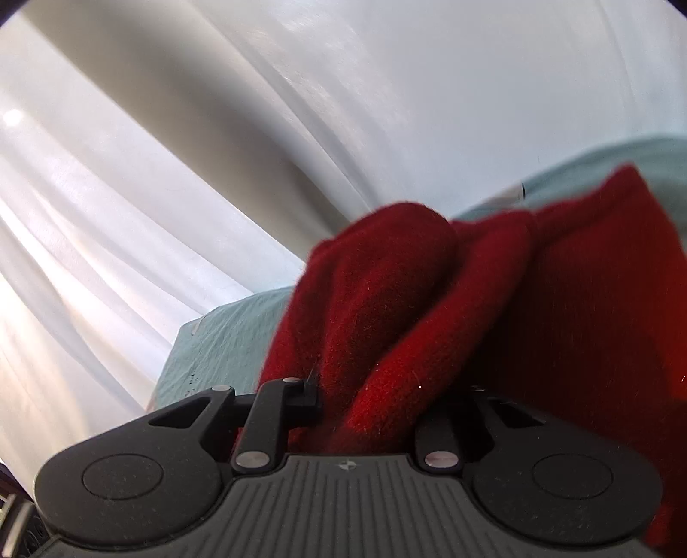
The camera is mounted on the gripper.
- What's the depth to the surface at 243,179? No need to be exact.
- 35 centimetres
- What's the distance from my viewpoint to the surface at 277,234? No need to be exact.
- 42 centimetres
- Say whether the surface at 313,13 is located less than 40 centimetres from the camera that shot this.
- yes
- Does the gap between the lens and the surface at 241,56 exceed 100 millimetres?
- yes
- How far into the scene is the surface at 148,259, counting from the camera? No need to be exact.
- 53 centimetres
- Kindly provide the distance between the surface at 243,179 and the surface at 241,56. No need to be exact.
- 15 centimetres
